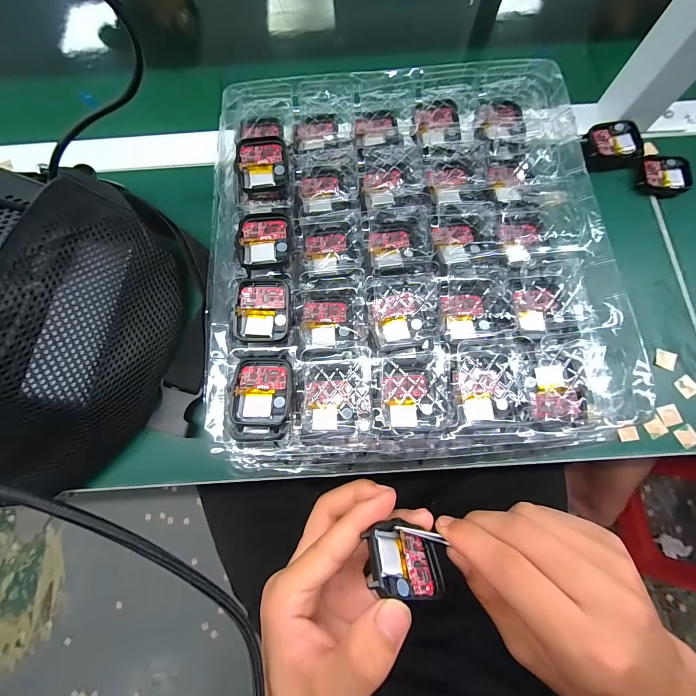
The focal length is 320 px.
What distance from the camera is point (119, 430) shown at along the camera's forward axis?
0.245 m

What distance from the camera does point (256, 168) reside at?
24.1cm

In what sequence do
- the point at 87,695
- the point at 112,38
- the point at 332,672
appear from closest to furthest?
the point at 332,672
the point at 87,695
the point at 112,38

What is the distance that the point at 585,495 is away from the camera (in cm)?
84.5

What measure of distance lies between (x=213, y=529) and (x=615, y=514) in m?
0.950

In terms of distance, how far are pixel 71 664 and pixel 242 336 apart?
3.824 ft

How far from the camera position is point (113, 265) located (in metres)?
0.231

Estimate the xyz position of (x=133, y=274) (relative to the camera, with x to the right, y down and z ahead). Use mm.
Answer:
(-163, -56, 244)

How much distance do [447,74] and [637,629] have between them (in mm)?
375

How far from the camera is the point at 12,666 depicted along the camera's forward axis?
2.597 ft

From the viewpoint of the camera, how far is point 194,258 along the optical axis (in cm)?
26.3

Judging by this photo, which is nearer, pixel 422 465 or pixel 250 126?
pixel 422 465

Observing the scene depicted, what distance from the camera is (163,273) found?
266 millimetres

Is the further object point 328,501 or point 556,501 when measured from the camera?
point 556,501

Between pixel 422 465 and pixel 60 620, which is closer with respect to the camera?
pixel 422 465

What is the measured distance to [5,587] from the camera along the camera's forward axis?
2.752 ft

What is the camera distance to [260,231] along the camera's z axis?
228 mm

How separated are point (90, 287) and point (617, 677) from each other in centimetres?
34.6

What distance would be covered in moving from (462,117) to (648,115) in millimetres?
193

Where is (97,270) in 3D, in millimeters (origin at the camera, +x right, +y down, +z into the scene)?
(-173, -54, 222)

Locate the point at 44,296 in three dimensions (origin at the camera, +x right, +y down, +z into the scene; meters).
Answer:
(-0.187, -0.032, 0.198)

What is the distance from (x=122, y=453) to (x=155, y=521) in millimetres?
834

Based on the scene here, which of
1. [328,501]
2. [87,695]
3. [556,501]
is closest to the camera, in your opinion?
[328,501]
